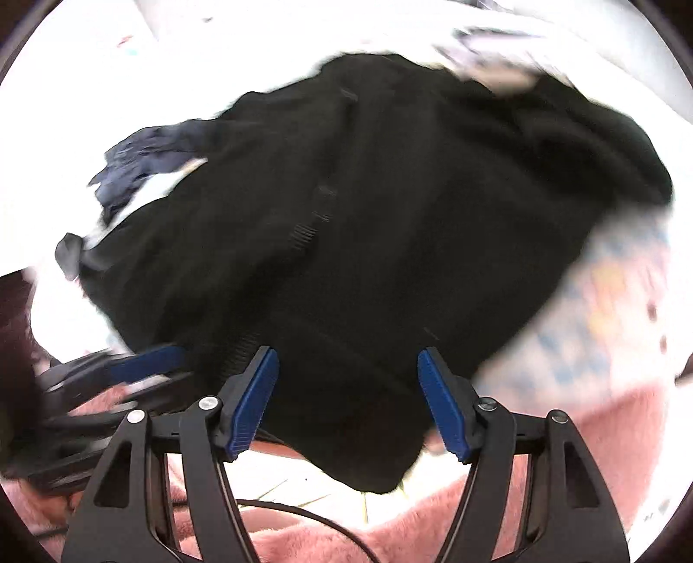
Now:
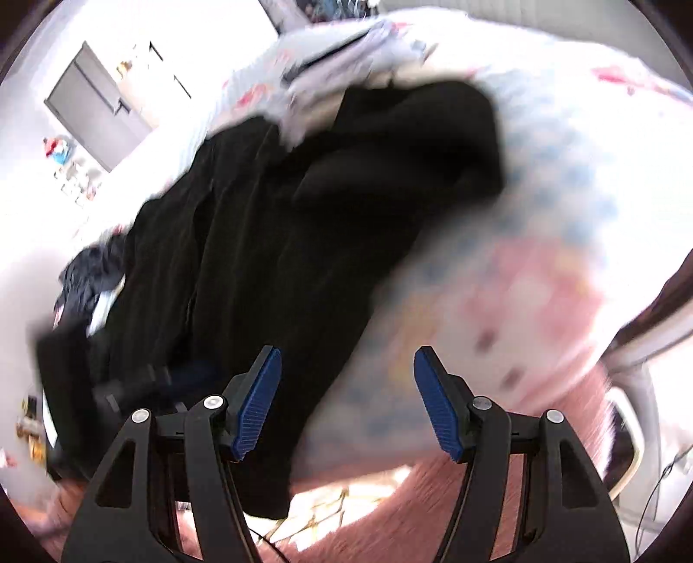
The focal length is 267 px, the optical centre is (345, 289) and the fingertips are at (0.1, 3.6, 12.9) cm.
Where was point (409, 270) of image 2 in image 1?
[596, 239]
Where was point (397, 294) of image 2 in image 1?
[589, 255]
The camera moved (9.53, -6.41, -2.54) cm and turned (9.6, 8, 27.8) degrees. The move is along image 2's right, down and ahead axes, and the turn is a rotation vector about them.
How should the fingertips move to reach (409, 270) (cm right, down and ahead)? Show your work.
Same point in image 1: (596, 239)
Lens distortion: too large to triangulate
Depth by eye ~ 18.6 cm
Right of the camera = (x - centre x) * depth / focal length = (409 - 345) * 18.6 / 267 = 4.5 cm
Down from the camera = (y - centre y) * depth / focal length = (270 - 289) * 18.6 / 267 = -1.3 cm
Offset = (right, down, depth) - fingertips = (4.5, -1.3, 18.6) - (0.1, 3.6, 12.9) = (4.4, -4.9, 5.7) cm
Between the fingers? no
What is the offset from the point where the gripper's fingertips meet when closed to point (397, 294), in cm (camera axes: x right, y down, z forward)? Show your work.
Same point in image 1: (589, 255)
Lens distortion: too large to triangulate
Depth by eye ~ 18.3 cm
Right of the camera = (x - centre x) * depth / focal length = (397 - 345) * 18.3 / 267 = 3.6 cm
Down from the camera = (y - centre y) * depth / focal length = (294 - 289) * 18.3 / 267 = 0.3 cm
Offset = (right, down, depth) - fingertips = (3.6, 0.3, 18.3) - (0.1, 3.6, 12.9) = (3.5, -3.3, 5.4) cm
Between the fingers? no
